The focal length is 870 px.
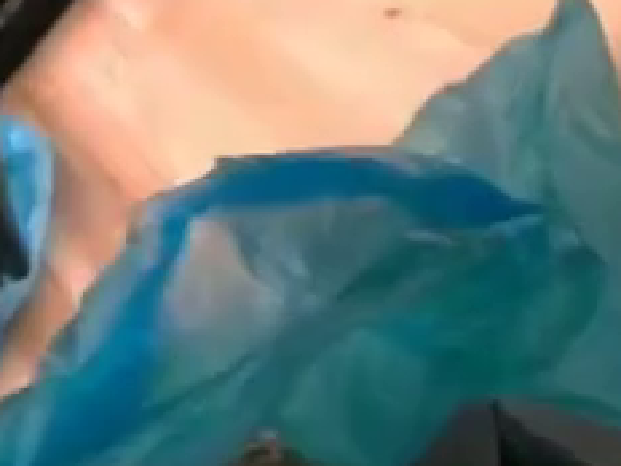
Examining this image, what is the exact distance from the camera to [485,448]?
3.68 inches

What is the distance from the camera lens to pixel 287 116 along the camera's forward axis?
43.9 centimetres

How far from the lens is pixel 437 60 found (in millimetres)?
396

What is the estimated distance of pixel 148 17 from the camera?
21.96 inches

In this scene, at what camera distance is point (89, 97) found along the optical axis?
0.556 m

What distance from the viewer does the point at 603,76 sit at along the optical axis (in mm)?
316
